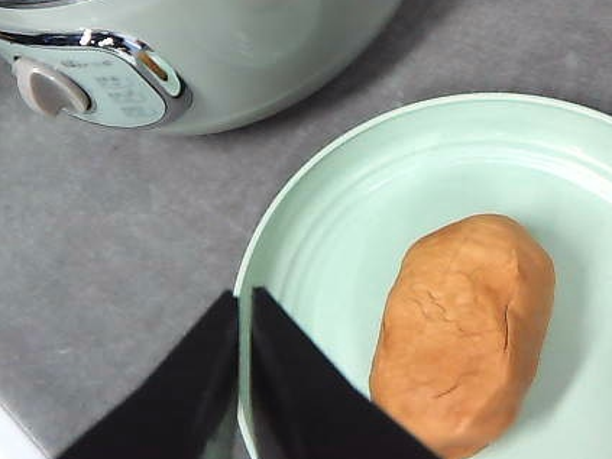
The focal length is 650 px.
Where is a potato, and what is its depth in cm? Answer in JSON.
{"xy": [472, 293], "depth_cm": 22.4}
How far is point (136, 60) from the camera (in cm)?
28.0
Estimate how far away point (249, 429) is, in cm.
29.2
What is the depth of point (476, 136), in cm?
29.4
